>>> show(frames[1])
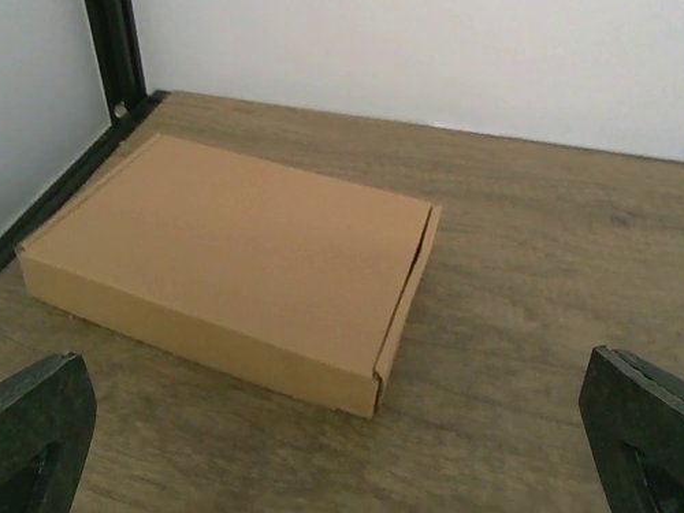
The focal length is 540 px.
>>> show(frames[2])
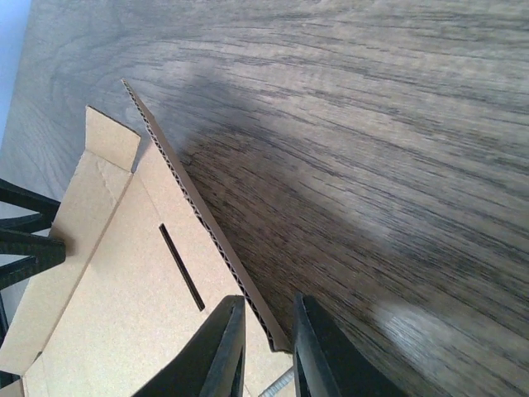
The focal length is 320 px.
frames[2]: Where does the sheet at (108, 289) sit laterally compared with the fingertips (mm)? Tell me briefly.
About 98 millimeters left.
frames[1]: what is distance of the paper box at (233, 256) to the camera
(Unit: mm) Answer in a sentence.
It's roughly 286 millimeters from the lens.
